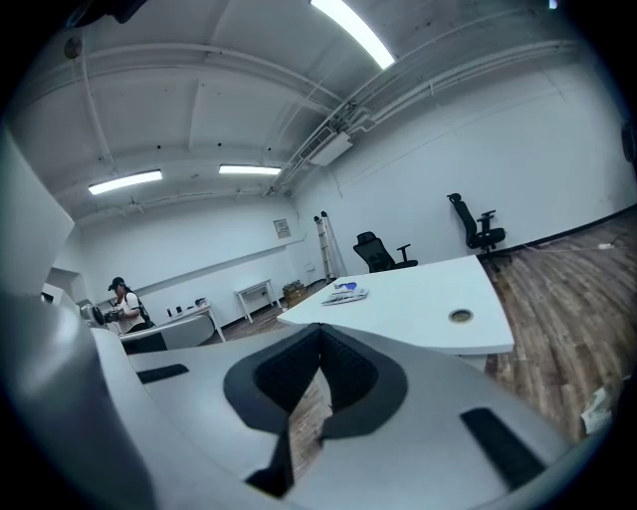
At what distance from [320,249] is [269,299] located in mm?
1838

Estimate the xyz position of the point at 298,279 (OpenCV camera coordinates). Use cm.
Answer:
(-63.4, 75.4, 421.2)

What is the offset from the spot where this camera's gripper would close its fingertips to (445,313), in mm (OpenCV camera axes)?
(337, 106, 206)

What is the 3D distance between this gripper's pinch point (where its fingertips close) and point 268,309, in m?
3.724

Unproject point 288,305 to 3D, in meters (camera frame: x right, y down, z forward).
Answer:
(-0.732, 1.191, 3.271)

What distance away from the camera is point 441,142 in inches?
65.39

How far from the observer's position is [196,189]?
8.106ft

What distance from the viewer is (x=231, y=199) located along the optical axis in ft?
10.898

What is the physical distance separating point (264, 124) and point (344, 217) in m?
2.489

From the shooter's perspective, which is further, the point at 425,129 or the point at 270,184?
the point at 270,184

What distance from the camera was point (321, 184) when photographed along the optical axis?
3592 millimetres

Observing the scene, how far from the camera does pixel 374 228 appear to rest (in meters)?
2.949

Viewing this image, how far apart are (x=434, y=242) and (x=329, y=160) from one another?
264.6 centimetres

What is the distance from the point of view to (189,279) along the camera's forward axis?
8.296 ft

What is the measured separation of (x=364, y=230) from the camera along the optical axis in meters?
3.117

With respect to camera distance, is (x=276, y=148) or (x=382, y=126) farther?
(x=276, y=148)

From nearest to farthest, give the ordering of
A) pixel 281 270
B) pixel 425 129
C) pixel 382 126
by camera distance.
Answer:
pixel 425 129 < pixel 382 126 < pixel 281 270

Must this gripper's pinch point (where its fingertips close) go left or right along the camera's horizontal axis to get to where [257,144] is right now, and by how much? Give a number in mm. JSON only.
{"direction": "left", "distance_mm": 1233}

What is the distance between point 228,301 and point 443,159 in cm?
489.1

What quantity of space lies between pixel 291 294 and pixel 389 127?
4177mm

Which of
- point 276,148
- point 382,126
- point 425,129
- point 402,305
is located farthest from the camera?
point 276,148

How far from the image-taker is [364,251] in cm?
219.9

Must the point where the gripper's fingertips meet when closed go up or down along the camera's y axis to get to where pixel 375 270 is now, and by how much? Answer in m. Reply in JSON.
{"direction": "down", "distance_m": 0.192}

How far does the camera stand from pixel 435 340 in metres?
0.250

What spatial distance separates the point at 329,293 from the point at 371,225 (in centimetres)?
247.3

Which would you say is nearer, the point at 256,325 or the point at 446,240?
the point at 446,240

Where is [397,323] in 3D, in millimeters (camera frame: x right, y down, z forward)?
(216, 196, 371)
